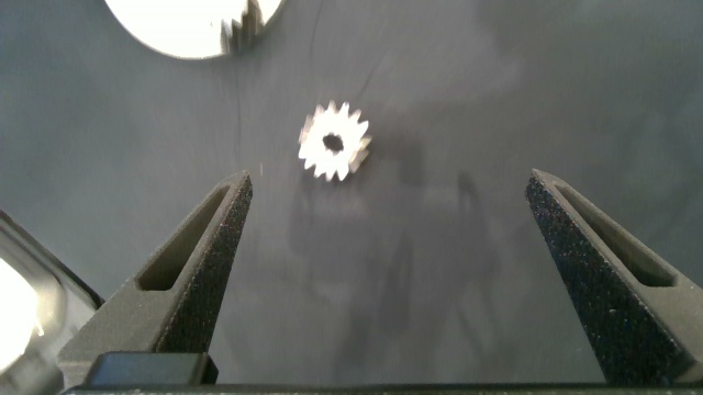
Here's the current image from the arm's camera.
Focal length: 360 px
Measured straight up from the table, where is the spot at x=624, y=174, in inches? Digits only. 0.0
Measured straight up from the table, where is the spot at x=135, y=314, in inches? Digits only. 6.9
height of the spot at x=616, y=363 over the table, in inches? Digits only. 6.2
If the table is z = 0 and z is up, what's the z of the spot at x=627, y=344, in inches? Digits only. 6.3
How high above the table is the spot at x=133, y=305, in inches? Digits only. 6.8
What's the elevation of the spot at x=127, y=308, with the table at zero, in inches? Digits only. 6.8
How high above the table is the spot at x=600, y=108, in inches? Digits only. 0.0
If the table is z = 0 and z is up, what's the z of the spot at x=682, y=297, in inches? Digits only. 6.3
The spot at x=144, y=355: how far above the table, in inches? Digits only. 7.2
